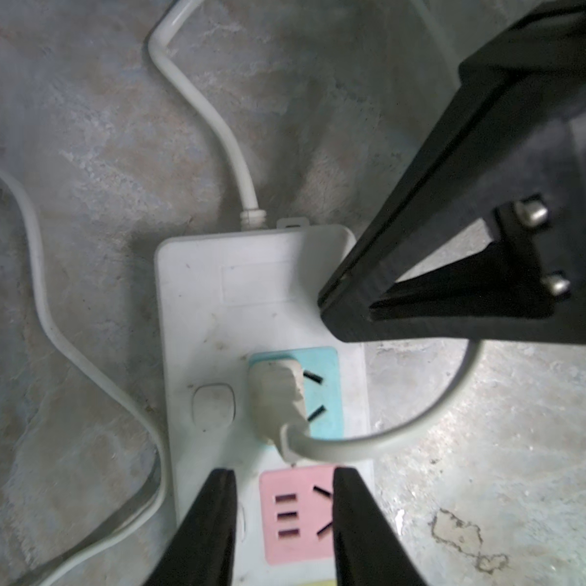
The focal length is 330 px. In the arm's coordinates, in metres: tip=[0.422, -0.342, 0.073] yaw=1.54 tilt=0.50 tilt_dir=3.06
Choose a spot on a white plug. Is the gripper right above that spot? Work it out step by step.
White plug: at (275, 401)
Spot straight below the gripper: (283, 442)
Offset right in the image: about -0.003 m
Offset up in the image: about 0.018 m
Image right, in the arm's axes = (cos(yaw), sin(yaw)) = (cos(1.54), sin(1.54)) = (0.031, 1.000)
Image up, in the arm's axes = (-sin(yaw), cos(yaw)) = (-1.000, 0.031)
Move = offset right * image right + offset up * image up = -0.003 * (0.031, 1.000) + 0.018 * (-1.000, 0.031) = (-0.018, -0.002) m
Target = tip + move = (0.422, -0.342) + (-0.018, -0.002) = (0.404, -0.344) m
Distance to move = sqrt((-0.018)^2 + (-0.002)^2) = 0.018 m
Lined up (within 0.02 m)? 0.018 < 0.02, so yes
